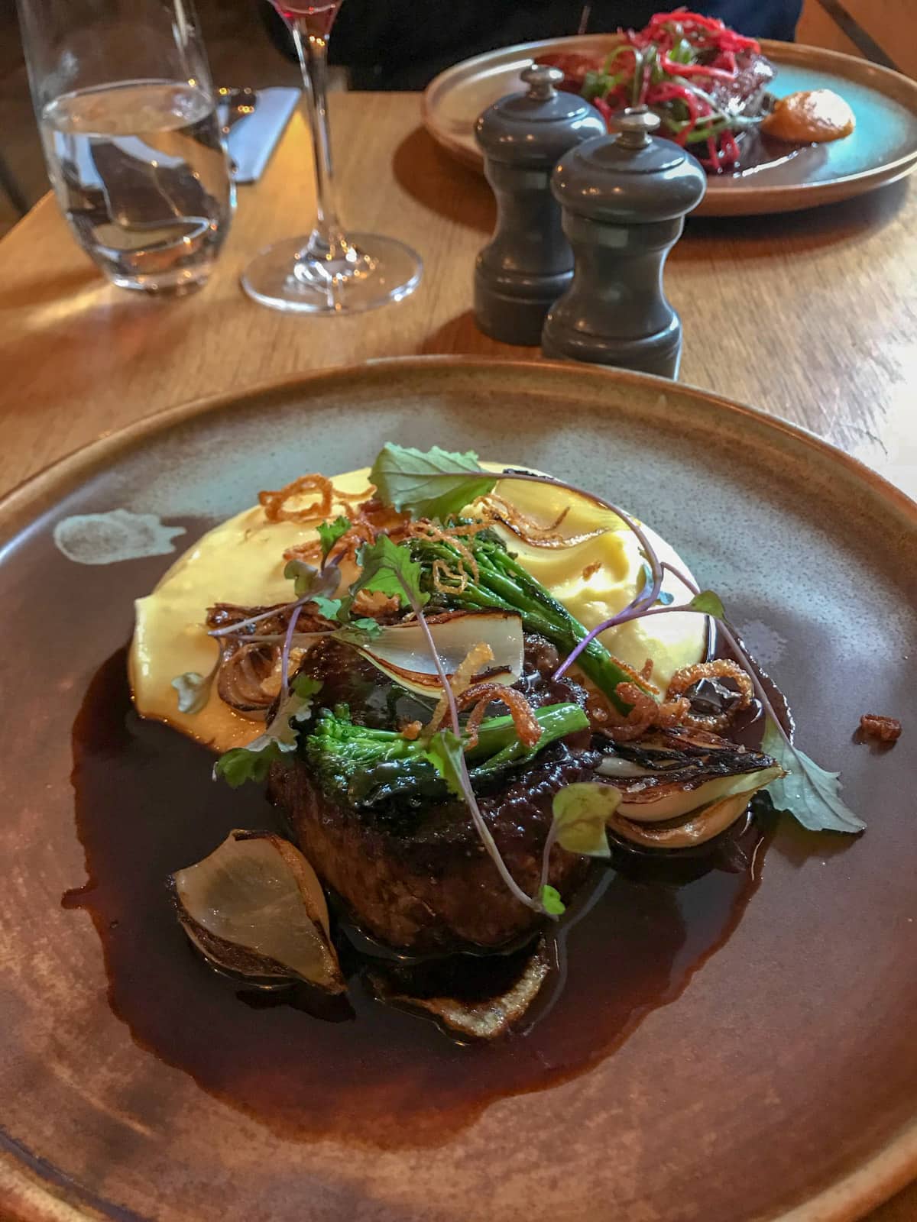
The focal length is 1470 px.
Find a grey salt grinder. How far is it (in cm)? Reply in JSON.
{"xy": [526, 205], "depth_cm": 55.4}
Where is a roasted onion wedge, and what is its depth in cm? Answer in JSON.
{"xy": [676, 788], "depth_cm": 37.0}
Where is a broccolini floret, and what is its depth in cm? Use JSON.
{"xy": [409, 761], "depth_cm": 35.8}
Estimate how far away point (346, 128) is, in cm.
80.1
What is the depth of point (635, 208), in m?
0.48
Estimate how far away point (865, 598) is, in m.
0.42
